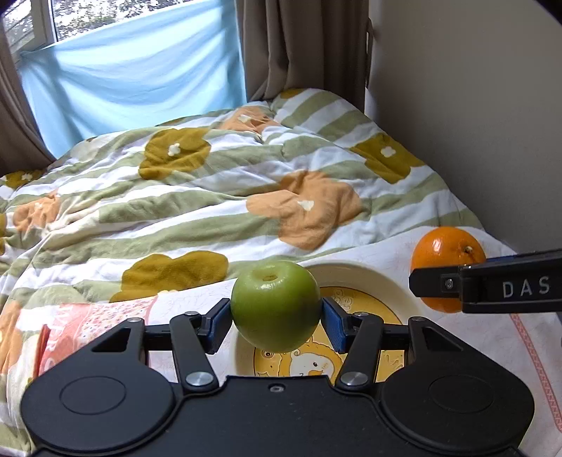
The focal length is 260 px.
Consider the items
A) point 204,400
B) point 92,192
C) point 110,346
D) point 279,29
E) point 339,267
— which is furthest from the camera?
point 279,29

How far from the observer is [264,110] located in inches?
40.32

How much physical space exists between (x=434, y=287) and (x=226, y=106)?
1.398 m

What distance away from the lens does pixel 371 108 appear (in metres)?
1.178

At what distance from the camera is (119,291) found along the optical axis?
0.505 m

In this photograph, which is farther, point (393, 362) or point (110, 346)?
point (393, 362)

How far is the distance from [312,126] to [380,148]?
0.916ft

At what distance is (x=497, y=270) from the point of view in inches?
2.82

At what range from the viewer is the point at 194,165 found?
2.388 feet

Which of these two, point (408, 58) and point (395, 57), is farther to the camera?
point (395, 57)

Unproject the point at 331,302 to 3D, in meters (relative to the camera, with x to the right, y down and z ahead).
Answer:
(0.028, 0.030, 0.130)

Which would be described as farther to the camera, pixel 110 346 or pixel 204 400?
pixel 110 346

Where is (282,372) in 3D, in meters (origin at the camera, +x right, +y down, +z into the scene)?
(0.006, 0.123, 0.231)

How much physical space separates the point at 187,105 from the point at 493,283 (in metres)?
1.431

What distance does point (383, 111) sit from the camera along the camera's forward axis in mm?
1096

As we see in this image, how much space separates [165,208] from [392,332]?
671 millimetres

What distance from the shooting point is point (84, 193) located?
702 millimetres

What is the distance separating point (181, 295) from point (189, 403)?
0.955 feet

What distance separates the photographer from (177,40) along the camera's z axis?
2.994 ft

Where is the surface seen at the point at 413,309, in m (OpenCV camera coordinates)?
(0.144, 0.069, 0.244)

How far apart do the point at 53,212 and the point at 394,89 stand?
147.5 cm

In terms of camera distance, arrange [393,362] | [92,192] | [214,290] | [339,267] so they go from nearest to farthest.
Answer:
[393,362] < [339,267] < [214,290] < [92,192]

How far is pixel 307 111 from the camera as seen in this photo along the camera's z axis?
3.049 ft
